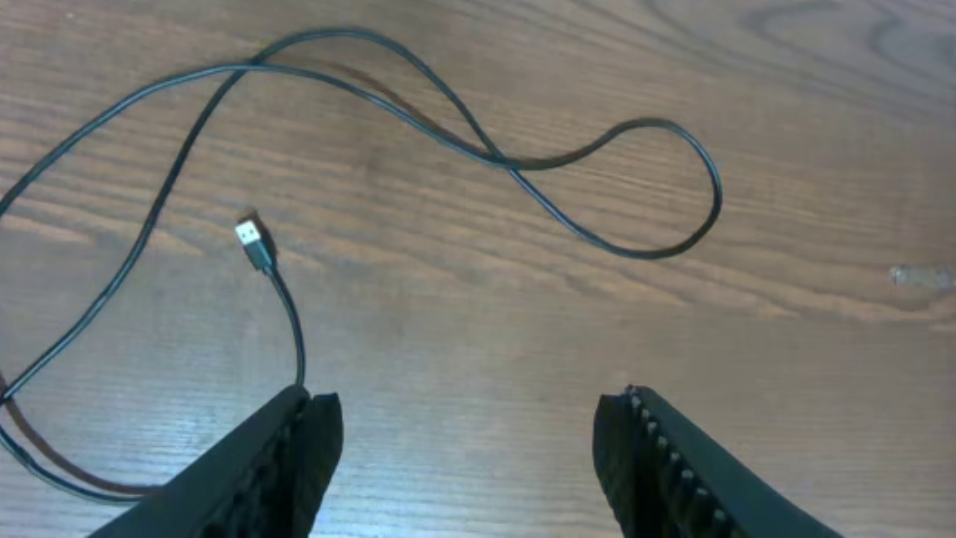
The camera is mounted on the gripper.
- Left/right offset of the small plug at x=254, y=236 with respect to the end effector? (in cm)
- left 13.2 cm
- Would the gripper still be short of the small plug at x=254, y=236 after advancing 20 cm in the direction it points?
- yes
